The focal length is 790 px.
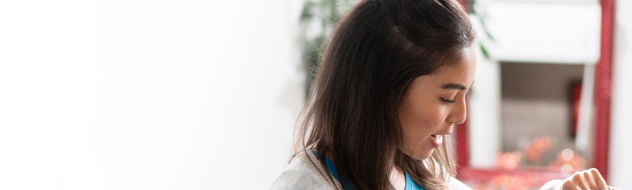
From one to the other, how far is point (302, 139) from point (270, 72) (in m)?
1.00

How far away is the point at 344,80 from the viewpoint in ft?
4.42

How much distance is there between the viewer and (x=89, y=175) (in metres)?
1.47

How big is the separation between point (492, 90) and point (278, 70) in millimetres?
1140

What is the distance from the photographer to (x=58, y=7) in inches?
54.2

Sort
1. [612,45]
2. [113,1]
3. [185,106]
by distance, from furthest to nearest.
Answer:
[612,45], [185,106], [113,1]

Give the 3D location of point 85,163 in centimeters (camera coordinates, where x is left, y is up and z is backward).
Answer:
(41, -12, -146)

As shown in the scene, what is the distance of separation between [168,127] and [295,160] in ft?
1.63

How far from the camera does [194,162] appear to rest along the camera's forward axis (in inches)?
75.1

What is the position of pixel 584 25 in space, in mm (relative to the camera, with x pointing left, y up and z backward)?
(-1068, 276, -3095)

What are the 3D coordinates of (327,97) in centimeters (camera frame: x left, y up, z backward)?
(-2, 0, -138)

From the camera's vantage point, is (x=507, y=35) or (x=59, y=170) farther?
(x=507, y=35)

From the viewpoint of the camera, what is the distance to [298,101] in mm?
2745

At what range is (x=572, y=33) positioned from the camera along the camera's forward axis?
122 inches

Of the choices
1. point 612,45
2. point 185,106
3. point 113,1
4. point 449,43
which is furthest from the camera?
point 612,45

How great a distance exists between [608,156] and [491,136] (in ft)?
1.57

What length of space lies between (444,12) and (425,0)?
0.04 m

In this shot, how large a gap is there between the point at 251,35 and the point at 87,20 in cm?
81

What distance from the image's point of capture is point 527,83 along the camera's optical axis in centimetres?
322

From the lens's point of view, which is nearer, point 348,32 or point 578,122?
point 348,32

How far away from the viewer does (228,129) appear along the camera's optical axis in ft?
6.93

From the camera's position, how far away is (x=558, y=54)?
314 centimetres

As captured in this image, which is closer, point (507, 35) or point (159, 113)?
point (159, 113)
